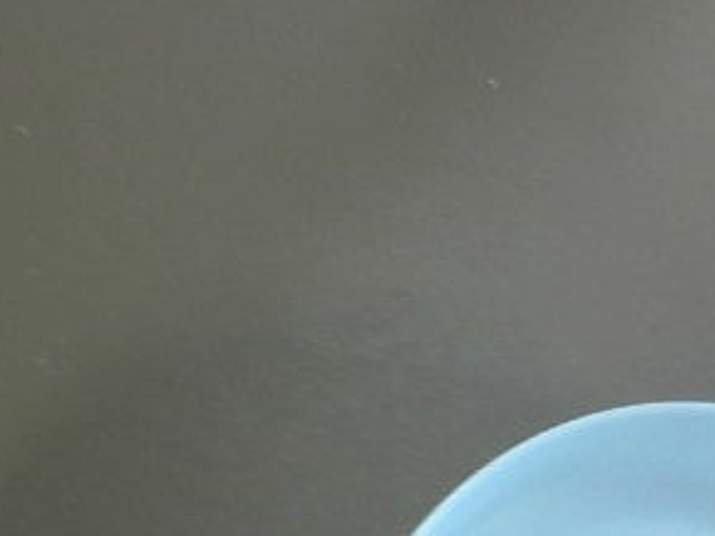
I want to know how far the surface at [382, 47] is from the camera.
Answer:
Approximately 0.325 meters.
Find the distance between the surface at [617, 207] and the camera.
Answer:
Approximately 0.334 meters.
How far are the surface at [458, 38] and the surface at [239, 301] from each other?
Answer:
Somewhere around 0.114 meters.
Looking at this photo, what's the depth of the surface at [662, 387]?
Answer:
Roughly 0.312 meters from the viewpoint.
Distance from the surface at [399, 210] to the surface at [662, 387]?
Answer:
~0.083 meters
